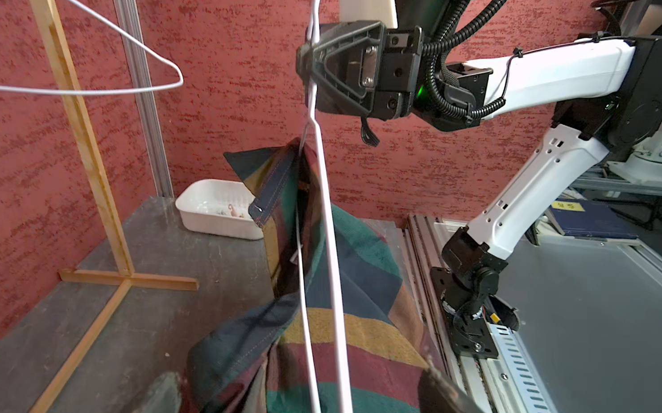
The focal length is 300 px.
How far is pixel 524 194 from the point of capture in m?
0.49

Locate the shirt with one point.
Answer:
(370, 338)

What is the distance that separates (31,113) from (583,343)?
1025 mm

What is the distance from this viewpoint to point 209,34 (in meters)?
0.68

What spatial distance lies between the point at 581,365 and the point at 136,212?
0.98 m

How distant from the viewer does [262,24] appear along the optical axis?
671 mm

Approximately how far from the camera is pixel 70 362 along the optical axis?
1.321 feet

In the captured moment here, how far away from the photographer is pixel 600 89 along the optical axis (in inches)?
15.76

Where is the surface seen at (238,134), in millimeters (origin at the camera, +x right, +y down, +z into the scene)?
(-254, -182, 796)

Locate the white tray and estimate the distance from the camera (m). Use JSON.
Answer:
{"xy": [207, 222], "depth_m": 0.689}

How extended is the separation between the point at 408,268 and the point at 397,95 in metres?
0.52

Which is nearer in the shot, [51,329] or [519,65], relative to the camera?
[519,65]

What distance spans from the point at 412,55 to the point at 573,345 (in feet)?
1.92

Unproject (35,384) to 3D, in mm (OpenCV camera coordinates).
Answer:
(-429, 242, 383)

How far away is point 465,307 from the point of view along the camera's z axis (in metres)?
0.56

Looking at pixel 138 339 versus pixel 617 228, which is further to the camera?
pixel 617 228

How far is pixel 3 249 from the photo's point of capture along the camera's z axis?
0.43m

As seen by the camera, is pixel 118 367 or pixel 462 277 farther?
pixel 462 277

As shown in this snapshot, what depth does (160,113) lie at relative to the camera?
30.56 inches
